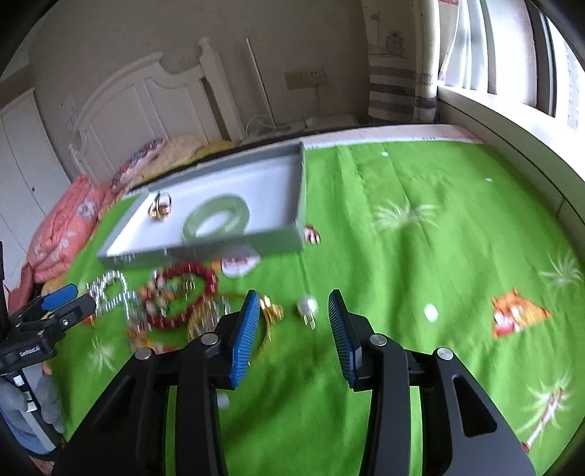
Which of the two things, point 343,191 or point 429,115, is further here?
point 429,115

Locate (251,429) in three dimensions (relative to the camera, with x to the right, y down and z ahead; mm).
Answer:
(-26, 110, 97)

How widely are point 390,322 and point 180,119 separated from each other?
1246 millimetres

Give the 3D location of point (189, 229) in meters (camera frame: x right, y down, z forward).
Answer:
(-0.113, -0.014, 0.223)

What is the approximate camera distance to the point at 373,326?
127 mm

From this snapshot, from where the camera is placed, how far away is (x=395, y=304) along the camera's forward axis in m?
0.13

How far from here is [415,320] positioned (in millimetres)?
120

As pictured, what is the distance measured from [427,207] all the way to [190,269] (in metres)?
0.23

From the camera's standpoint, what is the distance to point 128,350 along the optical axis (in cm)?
15.0

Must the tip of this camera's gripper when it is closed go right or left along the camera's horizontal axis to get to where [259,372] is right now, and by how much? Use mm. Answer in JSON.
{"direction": "left", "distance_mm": 23}

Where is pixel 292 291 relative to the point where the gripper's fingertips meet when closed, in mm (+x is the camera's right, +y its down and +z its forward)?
(-2, 0, 33)

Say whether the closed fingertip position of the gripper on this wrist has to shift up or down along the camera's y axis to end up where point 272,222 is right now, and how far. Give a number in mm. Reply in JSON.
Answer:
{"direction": "up", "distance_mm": 56}

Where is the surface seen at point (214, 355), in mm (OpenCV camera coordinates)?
(-29, 41, 70)

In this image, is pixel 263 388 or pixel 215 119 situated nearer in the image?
pixel 263 388

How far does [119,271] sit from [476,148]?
1.784 ft

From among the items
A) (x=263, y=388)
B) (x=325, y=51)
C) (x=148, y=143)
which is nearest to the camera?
(x=263, y=388)

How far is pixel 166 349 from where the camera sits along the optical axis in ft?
0.48

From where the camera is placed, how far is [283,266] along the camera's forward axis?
0.595 feet

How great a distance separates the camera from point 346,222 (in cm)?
19.7

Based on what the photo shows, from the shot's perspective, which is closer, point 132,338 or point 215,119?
point 132,338

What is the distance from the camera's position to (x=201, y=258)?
0.20 meters

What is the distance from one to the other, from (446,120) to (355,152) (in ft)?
1.06

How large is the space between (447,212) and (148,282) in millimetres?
290

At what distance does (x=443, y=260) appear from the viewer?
0.466 ft

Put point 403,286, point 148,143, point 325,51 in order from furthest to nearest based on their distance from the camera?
point 148,143 → point 325,51 → point 403,286

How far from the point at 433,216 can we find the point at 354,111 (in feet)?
3.03

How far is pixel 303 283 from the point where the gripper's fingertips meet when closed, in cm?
3.7
